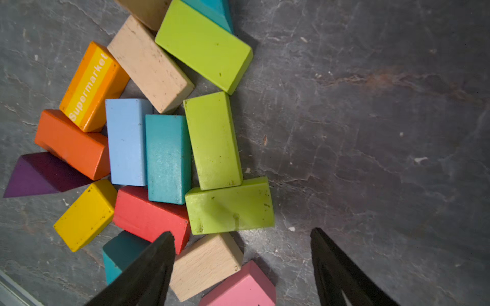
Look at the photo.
Input: Distance from the jaw tips to the lime-green rectangular block at <229, 205> along the approach axis?
Output: 3 cm.
Input: How far do I need to slide sideways to line up with the lime-green rectangular block at <229, 205>?
Output: 1 cm to the left.
